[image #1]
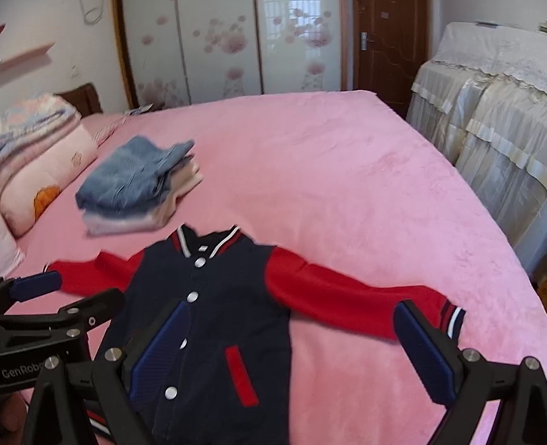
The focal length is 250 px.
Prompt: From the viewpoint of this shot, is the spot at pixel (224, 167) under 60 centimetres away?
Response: no

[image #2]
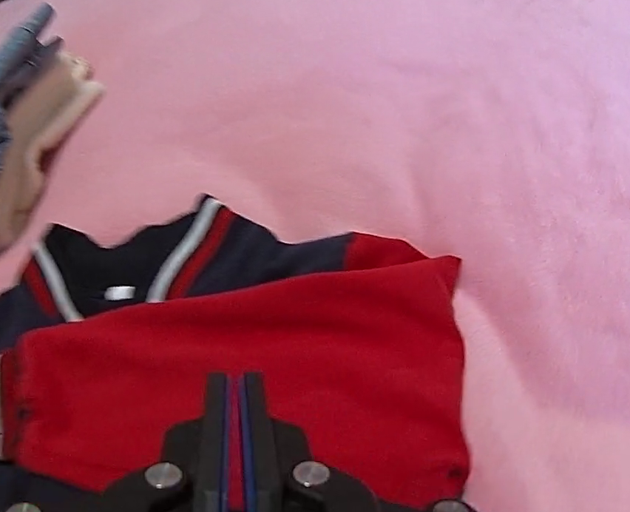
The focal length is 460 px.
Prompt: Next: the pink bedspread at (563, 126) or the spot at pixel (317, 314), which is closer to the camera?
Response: The spot at pixel (317, 314) is in front.

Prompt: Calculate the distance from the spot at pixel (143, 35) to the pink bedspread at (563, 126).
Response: roughly 47.5 centimetres

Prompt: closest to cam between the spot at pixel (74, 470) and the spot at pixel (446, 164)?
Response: It looks like the spot at pixel (74, 470) is nearer.

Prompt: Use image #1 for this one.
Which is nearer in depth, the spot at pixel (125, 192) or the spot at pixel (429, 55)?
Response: Should be the spot at pixel (125, 192).

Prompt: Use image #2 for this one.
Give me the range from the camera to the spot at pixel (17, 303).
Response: It's 24.3 centimetres away.

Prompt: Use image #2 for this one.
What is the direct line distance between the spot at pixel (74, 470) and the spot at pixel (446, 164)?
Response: Estimated: 26.2 centimetres.

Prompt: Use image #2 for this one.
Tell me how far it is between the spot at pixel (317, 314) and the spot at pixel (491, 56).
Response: It comes to 24.6 centimetres.

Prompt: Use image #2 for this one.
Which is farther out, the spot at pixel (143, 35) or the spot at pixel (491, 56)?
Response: I'd go with the spot at pixel (143, 35).

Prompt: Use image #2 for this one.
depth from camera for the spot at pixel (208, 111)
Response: It's 34.0 centimetres away.

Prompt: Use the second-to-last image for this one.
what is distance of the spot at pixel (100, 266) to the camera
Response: The depth is 43.6 centimetres.

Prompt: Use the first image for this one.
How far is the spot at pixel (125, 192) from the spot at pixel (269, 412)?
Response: 53.1 centimetres

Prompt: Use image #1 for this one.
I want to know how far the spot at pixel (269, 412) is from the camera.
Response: It's roughly 23.4 centimetres from the lens.

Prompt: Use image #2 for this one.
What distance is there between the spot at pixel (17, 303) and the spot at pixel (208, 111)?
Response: roughly 20.5 centimetres

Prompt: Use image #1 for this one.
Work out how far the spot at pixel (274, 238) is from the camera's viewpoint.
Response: 47.5 centimetres, roughly.

